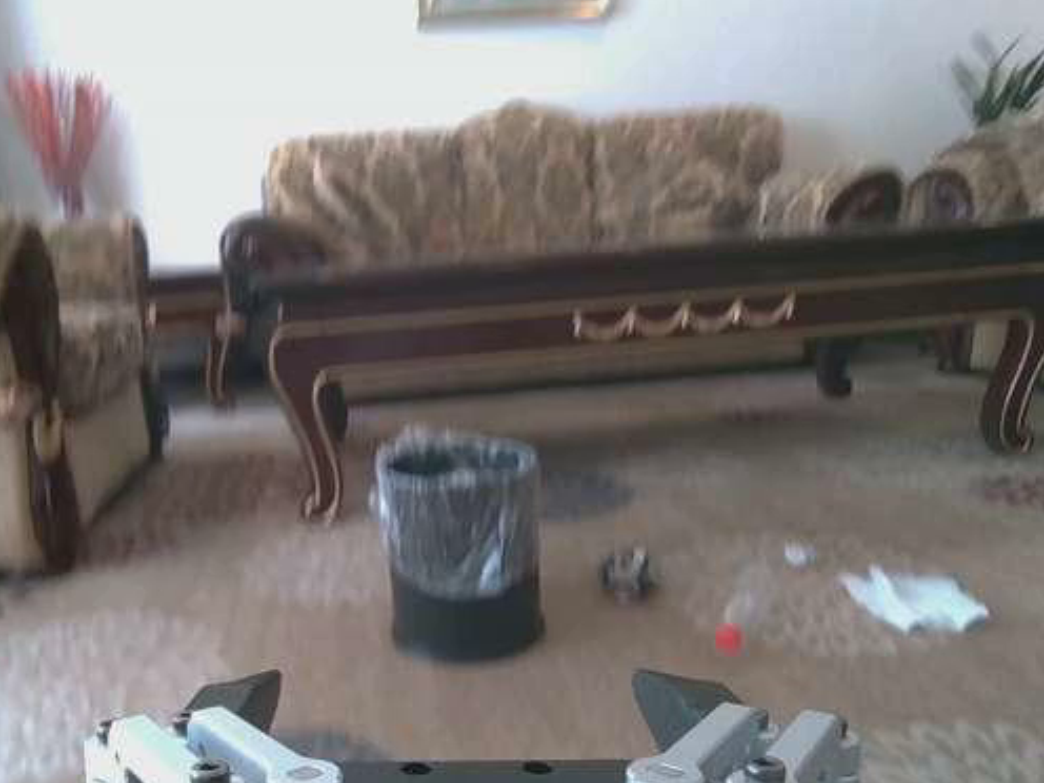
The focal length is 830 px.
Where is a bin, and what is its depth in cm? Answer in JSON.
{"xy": [462, 546], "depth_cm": 107.9}
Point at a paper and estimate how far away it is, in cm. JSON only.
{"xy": [916, 598], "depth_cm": 118.4}
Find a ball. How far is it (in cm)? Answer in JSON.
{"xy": [628, 575], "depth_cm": 126.2}
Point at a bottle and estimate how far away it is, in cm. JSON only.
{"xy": [744, 607], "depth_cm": 114.3}
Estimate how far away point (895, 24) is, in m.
3.43
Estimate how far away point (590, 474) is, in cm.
193.5
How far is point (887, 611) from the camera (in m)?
1.16
